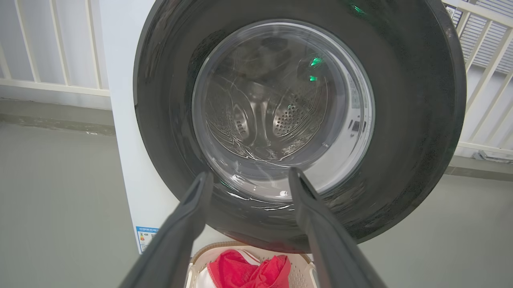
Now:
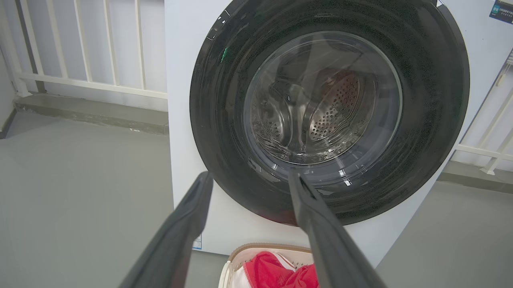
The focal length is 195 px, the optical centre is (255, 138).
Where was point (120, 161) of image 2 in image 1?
[75, 168]
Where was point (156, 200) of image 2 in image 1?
[116, 207]
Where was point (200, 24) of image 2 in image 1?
[140, 18]
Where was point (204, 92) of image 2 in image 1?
[149, 90]
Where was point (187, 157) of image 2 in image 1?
[139, 160]
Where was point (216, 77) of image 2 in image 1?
[161, 74]
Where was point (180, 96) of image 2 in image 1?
[126, 95]
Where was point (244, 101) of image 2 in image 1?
[196, 99]
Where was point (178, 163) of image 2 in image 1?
[130, 166]
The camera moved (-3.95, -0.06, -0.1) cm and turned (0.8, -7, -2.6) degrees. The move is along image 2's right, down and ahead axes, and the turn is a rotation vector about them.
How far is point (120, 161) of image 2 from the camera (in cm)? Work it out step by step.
Same point in image 1: (75, 168)
Lens distortion: too large to triangulate
Depth by eye ~ 86.4 cm
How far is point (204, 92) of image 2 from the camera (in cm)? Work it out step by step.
Same point in image 1: (149, 90)
Lens distortion: small
Without the rotation = (149, 90) rotated by (-0.8, 7, 2.6) degrees = (180, 91)
Shift in x = 180 - 204 = -24 px
Pixels from centre = 180 - 255 = -75 px
Depth = (focal length * move right - pixels from centre * move ahead) / shift = (195 * (-3.95) - (-75) * (-0.1)) / (-24) = (-770.25 - 7.5) / (-24) = -777.75 / (-24) = 32.4 cm
